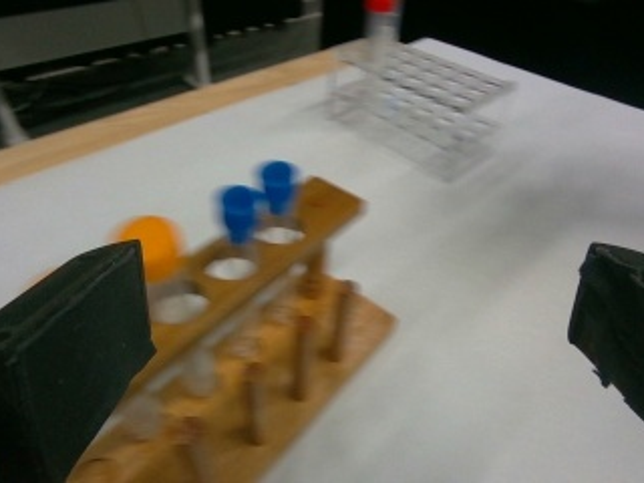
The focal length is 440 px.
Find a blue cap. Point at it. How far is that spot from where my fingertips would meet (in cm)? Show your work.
Where the fingertips would meet: pixel (355, 271), depth: about 11.4 cm
Blue cap: pixel (278, 174), depth: about 17.8 cm
Forward = object depth - fingertip depth = 17.8 - 11.4 = 6.4 cm
Right of the fingertips: about -2.6 cm
Down from the fingertips: about -3.5 cm
Total distance = sqrt(forward^2 + right^2 + down^2) = sqrt(6.4^2 + (-2.6)^2 + (-3.5)^2) = 7.7 cm
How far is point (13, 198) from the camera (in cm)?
34.7
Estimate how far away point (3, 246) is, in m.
0.308
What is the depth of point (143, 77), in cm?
194.7
